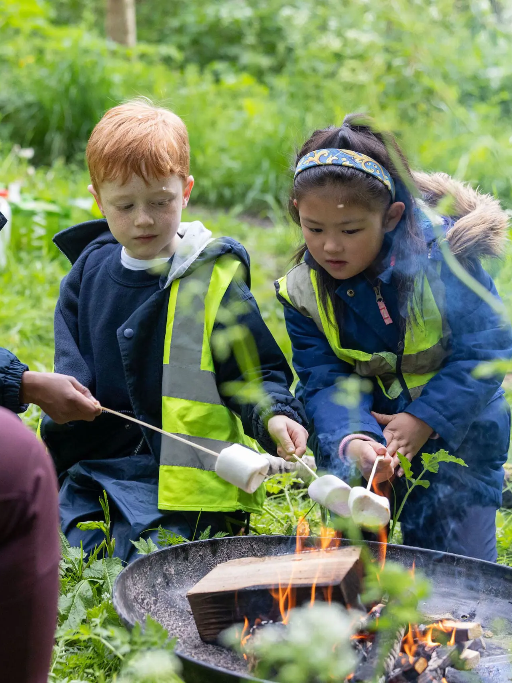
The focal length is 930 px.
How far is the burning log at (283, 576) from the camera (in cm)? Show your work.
Edges: (191, 609), (363, 563)
Real size: about 36.9 cm
Size in pixels = sqrt((363 - 191)^2 + (609 - 563)^2) = 178 px
Depth = focal length * real size / size in pixels = 930 * 36.9 / 178 = 192.8 cm
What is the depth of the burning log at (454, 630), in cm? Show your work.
Edges: (427, 629), (482, 631)
Real size: about 11.6 cm
Size in pixels = sqrt((482 - 427)^2 + (631 - 629)^2) = 55 px
Depth = focal length * real size / size in pixels = 930 * 11.6 / 55 = 196.1 cm
